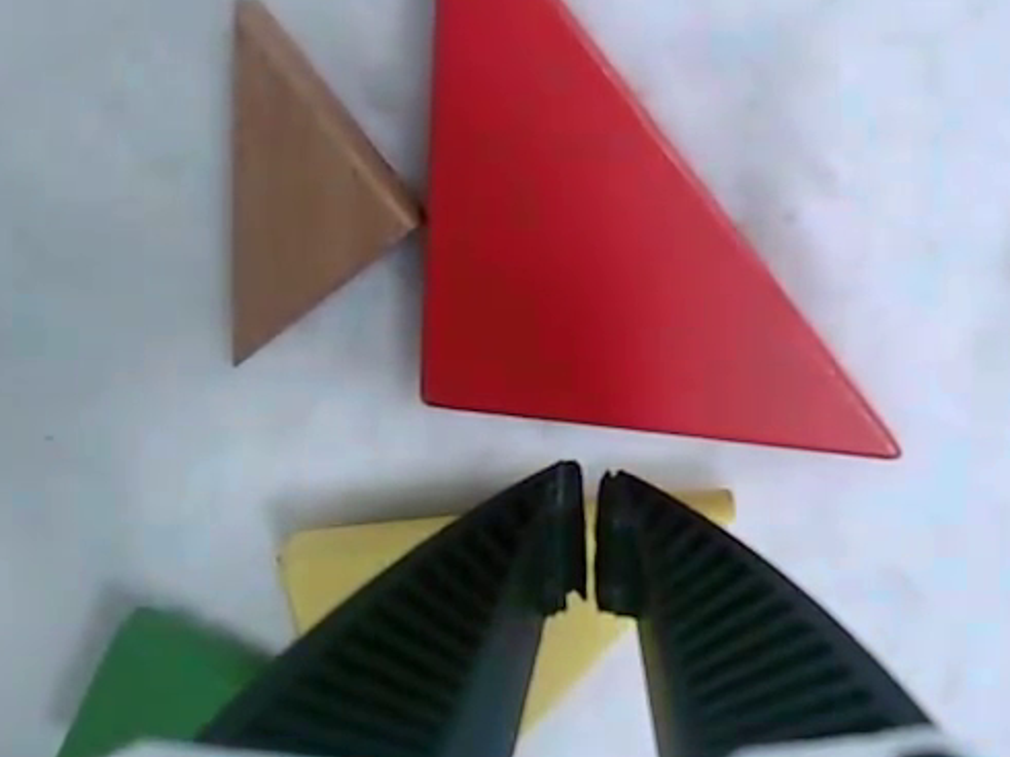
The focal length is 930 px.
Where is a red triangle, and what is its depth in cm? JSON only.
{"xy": [585, 268], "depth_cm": 11.8}
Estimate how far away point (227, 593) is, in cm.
14.6
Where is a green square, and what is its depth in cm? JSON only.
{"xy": [142, 679], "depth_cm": 14.1}
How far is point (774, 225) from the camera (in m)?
0.122
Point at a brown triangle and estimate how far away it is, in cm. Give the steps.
Position in the image: (297, 186)
Edges: (231, 181), (400, 181)
Size in pixels = 400 - 231 = 169 px
Actual size ≈ 2.1 cm
Depth = focal length * actual size / size in pixels = 930 * 2.1 / 169 = 11.6 cm
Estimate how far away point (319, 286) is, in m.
0.119
